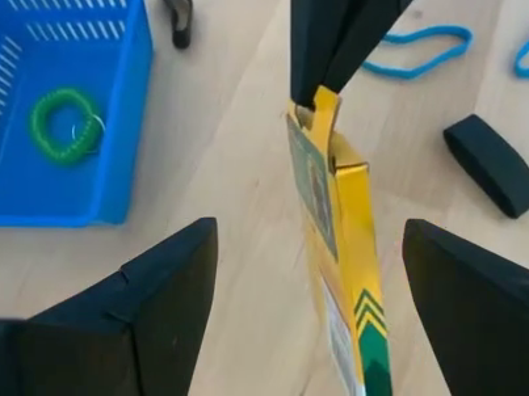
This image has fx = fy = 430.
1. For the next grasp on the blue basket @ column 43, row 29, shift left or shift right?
left
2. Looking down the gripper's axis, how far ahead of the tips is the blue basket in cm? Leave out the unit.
19.5
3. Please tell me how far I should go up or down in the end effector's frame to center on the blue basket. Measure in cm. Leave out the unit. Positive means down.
-4.4
